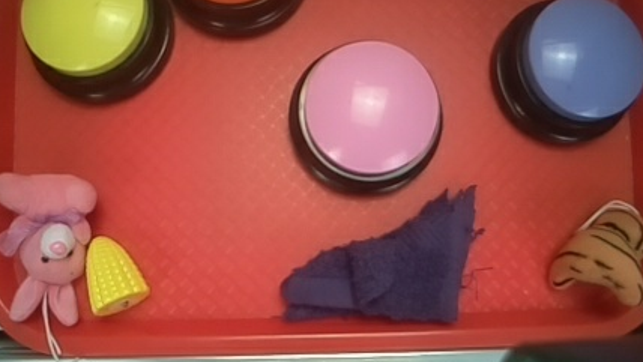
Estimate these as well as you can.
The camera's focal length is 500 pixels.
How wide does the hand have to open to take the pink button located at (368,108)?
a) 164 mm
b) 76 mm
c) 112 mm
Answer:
b)
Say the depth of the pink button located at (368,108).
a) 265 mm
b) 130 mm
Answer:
a)
